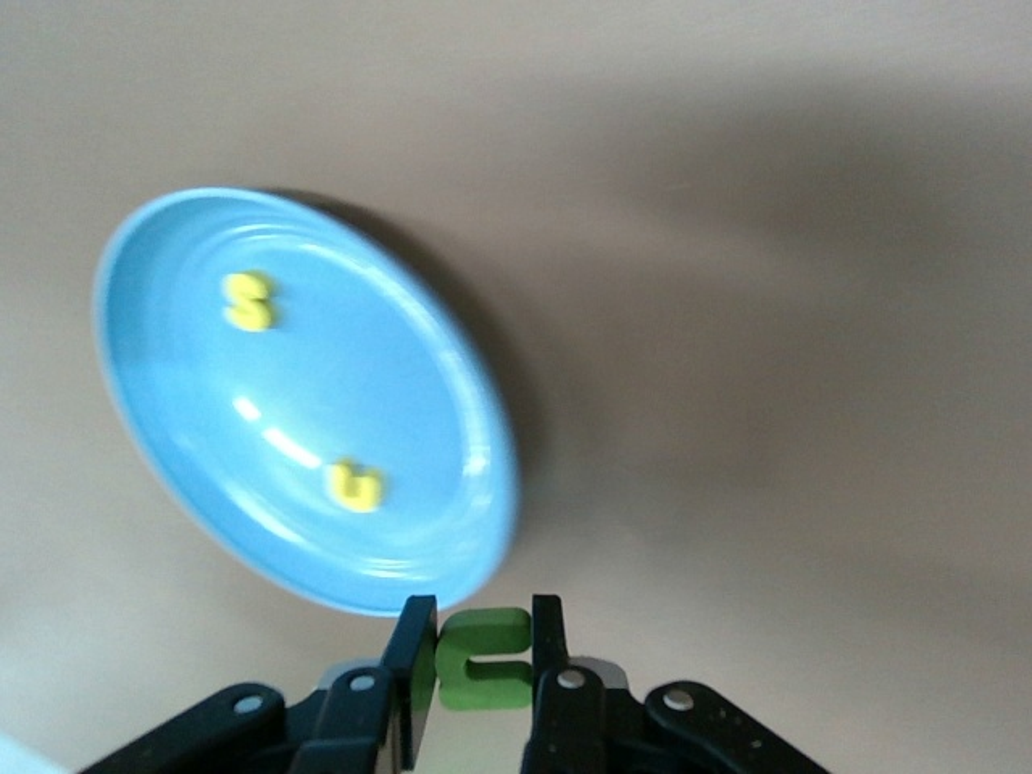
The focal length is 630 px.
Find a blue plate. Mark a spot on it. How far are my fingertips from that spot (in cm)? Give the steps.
Where the fingertips would meet: pixel (481, 630), depth ~ 16.4 cm
Blue plate: pixel (299, 387), depth ~ 26.8 cm
Ahead = object depth - fingertip depth = 26.8 - 16.4 = 10.4 cm
Right of the fingertips ~ -8.5 cm
Down from the fingertips ~ -6.5 cm
Distance = sqrt(ahead**2 + right**2 + down**2) = sqrt(10.4**2 + (-8.5)**2 + (-6.5)**2) = 14.9 cm
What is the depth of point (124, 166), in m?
0.25
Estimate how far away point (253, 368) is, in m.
0.27
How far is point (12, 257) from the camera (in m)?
0.30
